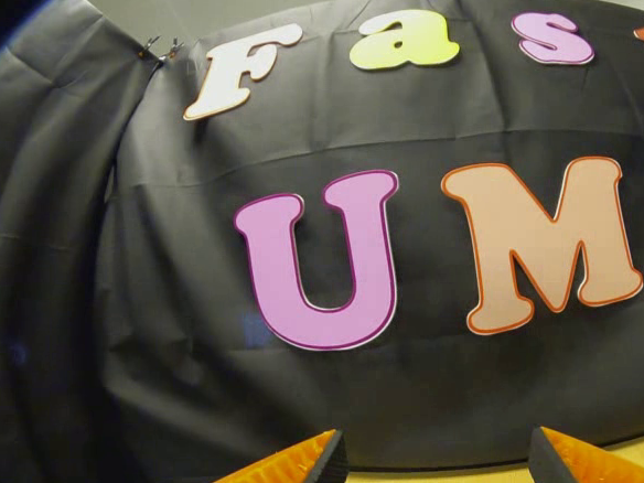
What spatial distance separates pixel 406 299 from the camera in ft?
1.80

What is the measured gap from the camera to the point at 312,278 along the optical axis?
609mm

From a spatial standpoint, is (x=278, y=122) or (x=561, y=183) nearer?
(x=561, y=183)

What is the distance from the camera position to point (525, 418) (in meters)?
0.45

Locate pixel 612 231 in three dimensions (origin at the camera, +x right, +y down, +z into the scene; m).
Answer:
(0.486, -0.035, 0.453)

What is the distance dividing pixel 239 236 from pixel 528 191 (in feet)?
1.75

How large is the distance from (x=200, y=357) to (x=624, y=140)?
3.220 feet

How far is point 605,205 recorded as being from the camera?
1.536 ft

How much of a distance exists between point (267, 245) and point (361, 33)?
2.068 feet

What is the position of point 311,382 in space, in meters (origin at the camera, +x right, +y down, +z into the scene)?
(-0.031, 0.273, 0.576)

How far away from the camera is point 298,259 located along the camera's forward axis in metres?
0.62

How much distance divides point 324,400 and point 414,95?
67.7cm

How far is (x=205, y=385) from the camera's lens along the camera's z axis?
2.085 ft

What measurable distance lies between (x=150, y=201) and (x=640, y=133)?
3.492ft

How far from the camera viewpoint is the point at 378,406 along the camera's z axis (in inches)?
21.15

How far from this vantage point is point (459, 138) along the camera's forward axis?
0.59m

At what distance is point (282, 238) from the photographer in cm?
63.6

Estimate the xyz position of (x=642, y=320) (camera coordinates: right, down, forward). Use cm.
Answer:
(52.4, 14.2, 39.3)

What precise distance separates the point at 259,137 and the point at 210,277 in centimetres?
33.5

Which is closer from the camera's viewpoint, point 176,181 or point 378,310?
point 378,310

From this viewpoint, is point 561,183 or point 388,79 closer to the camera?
point 561,183
